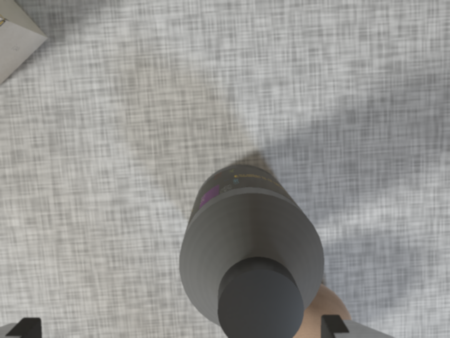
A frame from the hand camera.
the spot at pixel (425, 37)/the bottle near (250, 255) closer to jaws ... bottle near (250, 255)
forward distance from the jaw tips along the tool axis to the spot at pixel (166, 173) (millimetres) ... 188
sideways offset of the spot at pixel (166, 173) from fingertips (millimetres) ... left: 27
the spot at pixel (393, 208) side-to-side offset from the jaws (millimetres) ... right: 129
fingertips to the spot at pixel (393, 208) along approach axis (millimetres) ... 188
